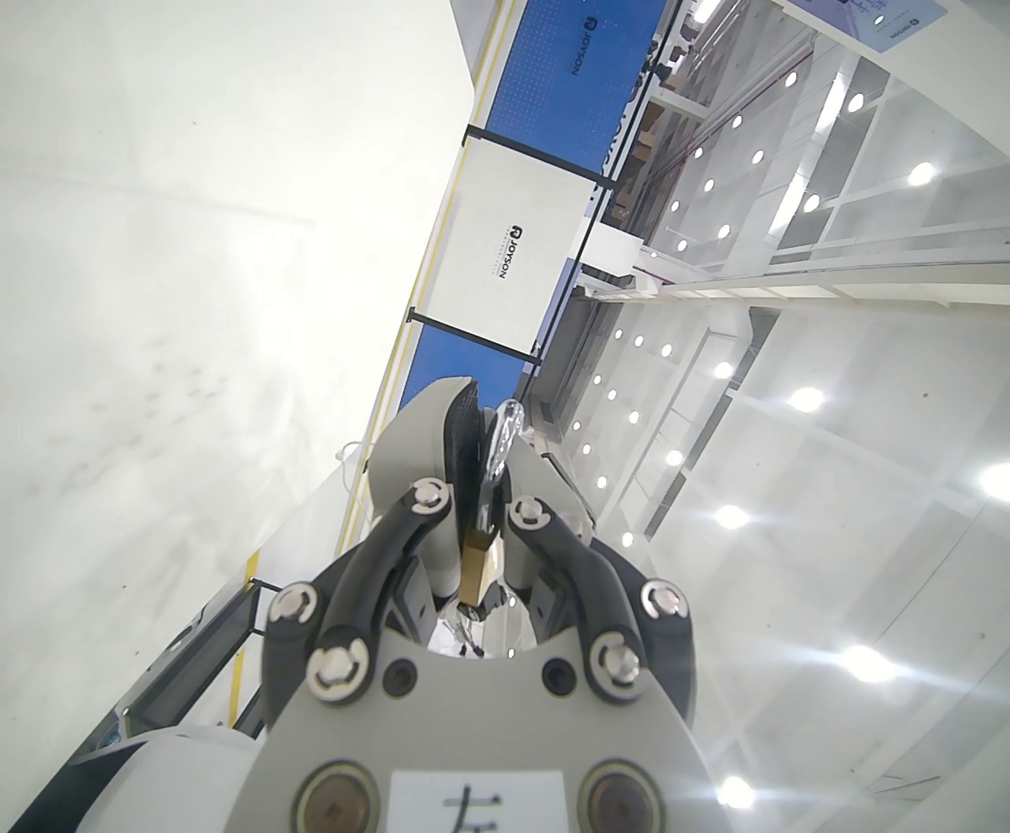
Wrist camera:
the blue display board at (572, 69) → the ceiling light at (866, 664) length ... 730.5 centimetres.
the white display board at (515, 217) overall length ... 132.8 centimetres.
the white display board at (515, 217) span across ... 92.2 centimetres.
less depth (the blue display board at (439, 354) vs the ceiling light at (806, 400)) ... The blue display board.
